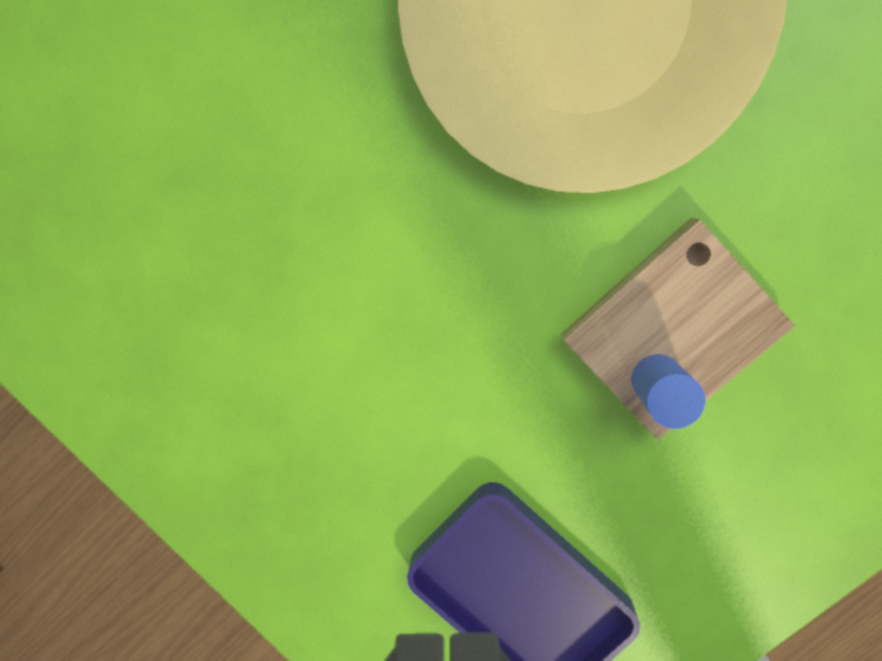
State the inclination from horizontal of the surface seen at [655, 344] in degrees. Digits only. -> 0
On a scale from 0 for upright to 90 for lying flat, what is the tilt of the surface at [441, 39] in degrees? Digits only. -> 64
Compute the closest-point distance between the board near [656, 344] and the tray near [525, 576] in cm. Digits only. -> 7.7
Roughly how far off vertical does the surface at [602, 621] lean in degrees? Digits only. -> 90
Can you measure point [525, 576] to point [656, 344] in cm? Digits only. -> 15.0
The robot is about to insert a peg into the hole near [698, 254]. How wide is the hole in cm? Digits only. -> 1.2
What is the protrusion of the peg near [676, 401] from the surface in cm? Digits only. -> 4.1
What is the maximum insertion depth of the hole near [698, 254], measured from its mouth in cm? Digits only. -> 1.3
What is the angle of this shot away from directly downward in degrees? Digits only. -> 12
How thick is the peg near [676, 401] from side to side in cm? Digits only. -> 2.6
